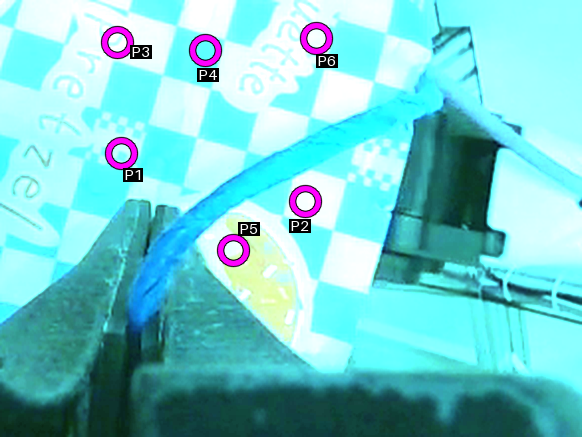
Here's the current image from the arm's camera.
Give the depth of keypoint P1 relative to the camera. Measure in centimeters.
about 16.8 centimeters
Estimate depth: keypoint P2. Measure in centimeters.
about 16.7 centimeters
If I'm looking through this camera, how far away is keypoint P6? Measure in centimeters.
about 17.5 centimeters
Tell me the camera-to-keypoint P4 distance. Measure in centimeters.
about 16.7 centimeters
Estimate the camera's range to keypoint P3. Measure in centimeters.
about 17.1 centimeters
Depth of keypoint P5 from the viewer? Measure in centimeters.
about 16.3 centimeters
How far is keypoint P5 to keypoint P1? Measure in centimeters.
about 3.3 centimeters
